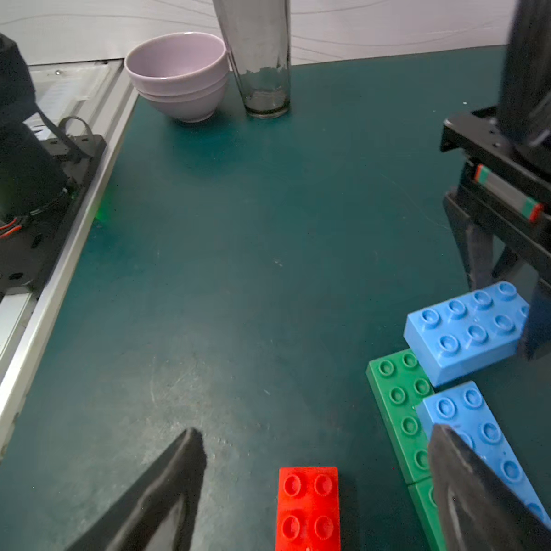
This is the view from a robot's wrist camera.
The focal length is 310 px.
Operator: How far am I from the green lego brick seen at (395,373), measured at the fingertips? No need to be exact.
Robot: About 12 centimeters.
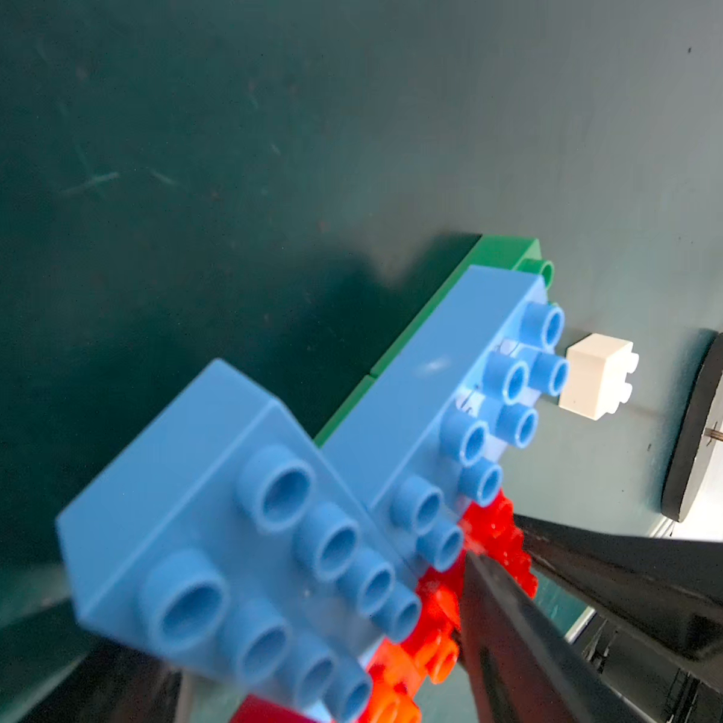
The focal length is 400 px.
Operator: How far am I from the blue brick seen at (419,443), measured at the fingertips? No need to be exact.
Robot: About 4 centimeters.
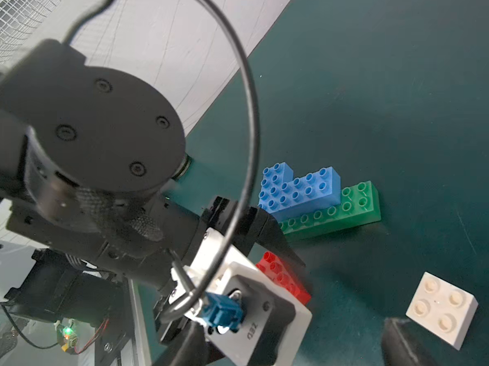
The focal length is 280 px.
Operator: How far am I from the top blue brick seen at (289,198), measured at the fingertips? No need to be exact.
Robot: About 20 centimeters.
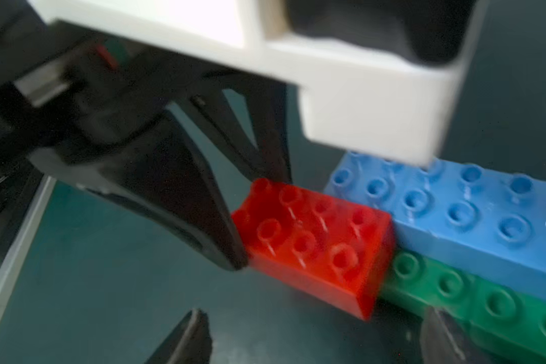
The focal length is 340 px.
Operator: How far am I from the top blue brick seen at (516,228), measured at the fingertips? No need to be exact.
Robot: About 8 centimeters.
